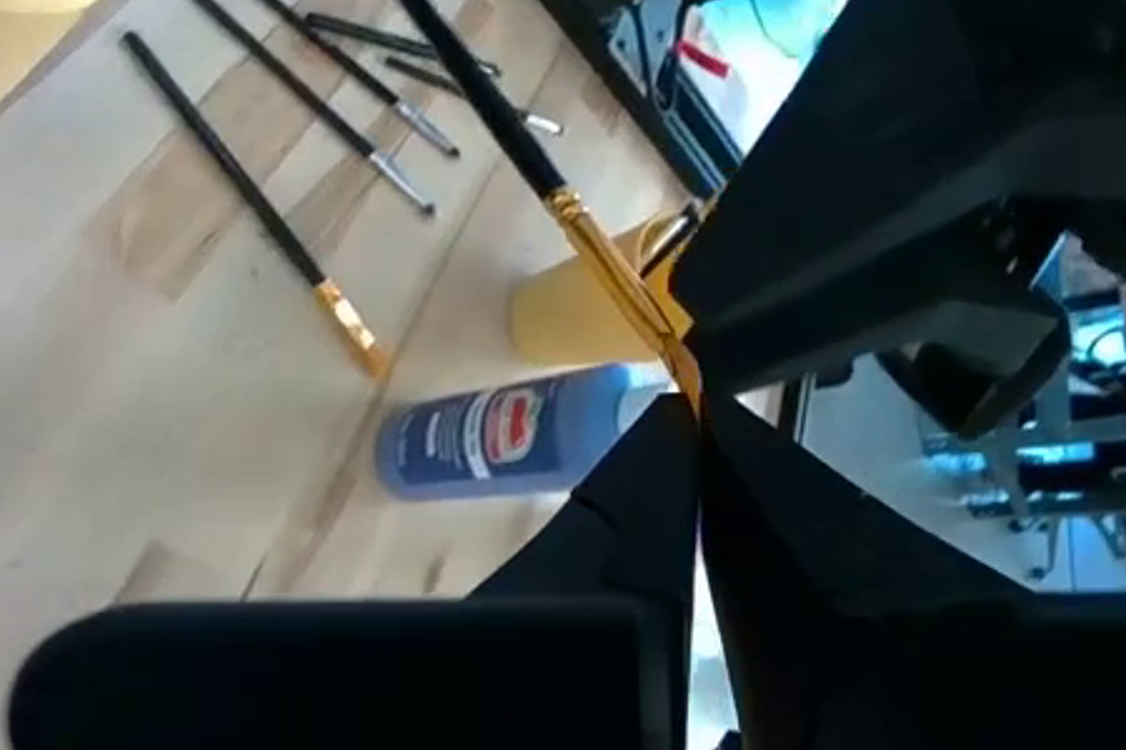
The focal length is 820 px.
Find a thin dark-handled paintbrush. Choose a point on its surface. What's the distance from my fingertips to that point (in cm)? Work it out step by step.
Where the fingertips would meet: at (713, 436), depth ≈ 10.9 cm
Thin dark-handled paintbrush: at (351, 326), depth ≈ 38.9 cm
Ahead = object depth - fingertip depth = 38.9 - 10.9 = 28.0 cm
Right of the fingertips ≈ -14.6 cm
Down from the fingertips ≈ -0.5 cm
Distance = √(ahead² + right² + down²) = √(28.0² + (-14.6)² + (-0.5)²) = 31.6 cm
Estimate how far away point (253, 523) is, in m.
0.337
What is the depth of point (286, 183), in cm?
38.1
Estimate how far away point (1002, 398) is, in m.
0.196
